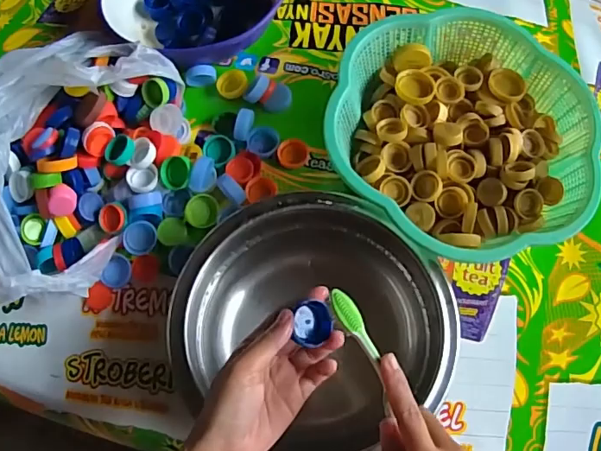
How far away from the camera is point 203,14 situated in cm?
56.7

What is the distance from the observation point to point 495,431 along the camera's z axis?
1.454 ft

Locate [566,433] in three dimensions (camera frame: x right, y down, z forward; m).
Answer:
(0.255, 0.195, 0.437)

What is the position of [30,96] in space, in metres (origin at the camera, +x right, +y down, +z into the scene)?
(-0.273, -0.136, 0.480)

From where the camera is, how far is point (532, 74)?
505mm

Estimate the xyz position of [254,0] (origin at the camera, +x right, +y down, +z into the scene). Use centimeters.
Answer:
(-5.8, -26.6, 58.9)

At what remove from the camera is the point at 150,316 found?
19.14 inches

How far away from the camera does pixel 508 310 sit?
480 mm

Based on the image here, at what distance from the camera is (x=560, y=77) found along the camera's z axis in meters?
0.484

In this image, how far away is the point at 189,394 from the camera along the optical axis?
1.302 feet

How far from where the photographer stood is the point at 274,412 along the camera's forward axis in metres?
0.350

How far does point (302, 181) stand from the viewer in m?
0.528
